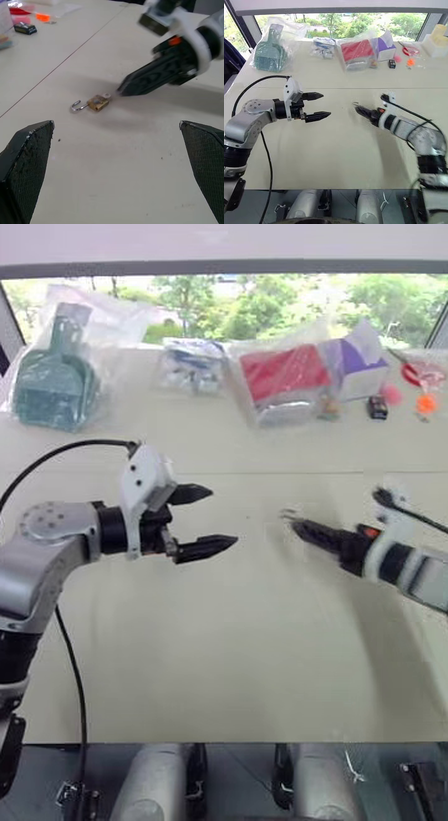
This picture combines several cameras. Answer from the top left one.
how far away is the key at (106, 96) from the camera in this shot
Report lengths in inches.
10.6

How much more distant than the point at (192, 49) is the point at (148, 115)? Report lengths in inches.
1.5

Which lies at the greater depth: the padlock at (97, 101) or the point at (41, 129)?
padlock at (97, 101)

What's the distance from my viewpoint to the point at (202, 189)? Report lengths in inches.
3.3

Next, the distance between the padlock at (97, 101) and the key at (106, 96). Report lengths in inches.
0.8

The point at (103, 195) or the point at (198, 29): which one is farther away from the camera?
point at (198, 29)

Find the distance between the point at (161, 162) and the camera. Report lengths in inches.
7.9

